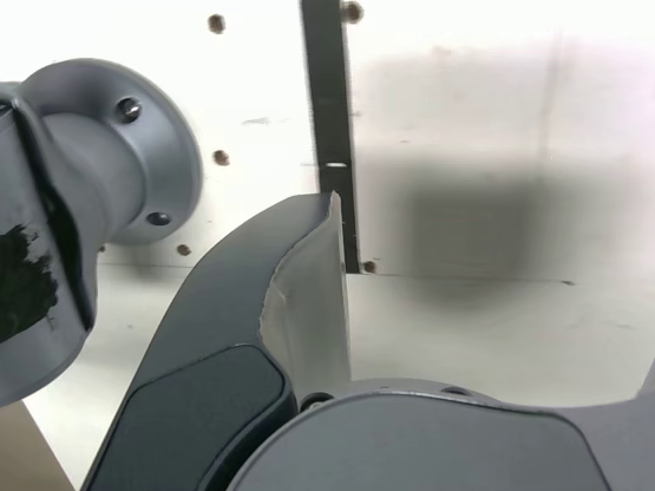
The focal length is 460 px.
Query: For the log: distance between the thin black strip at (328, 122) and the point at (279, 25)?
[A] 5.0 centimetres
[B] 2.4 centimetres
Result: A
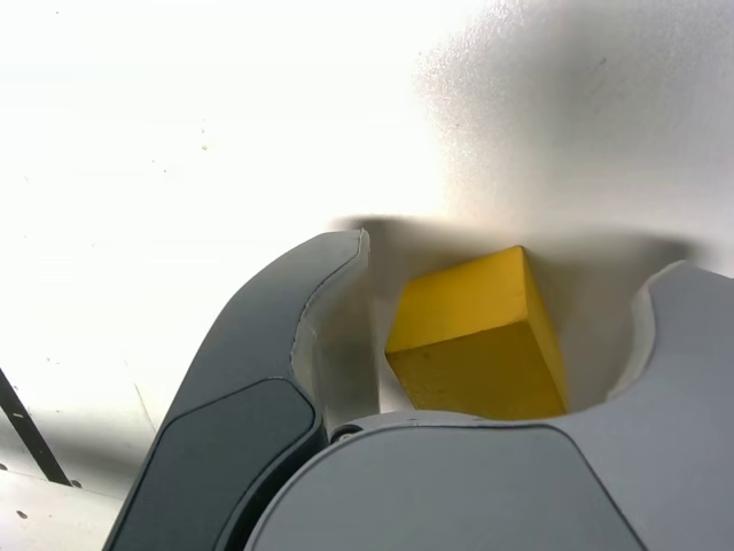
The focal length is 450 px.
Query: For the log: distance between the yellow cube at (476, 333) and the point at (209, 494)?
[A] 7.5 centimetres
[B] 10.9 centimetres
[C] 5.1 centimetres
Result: A
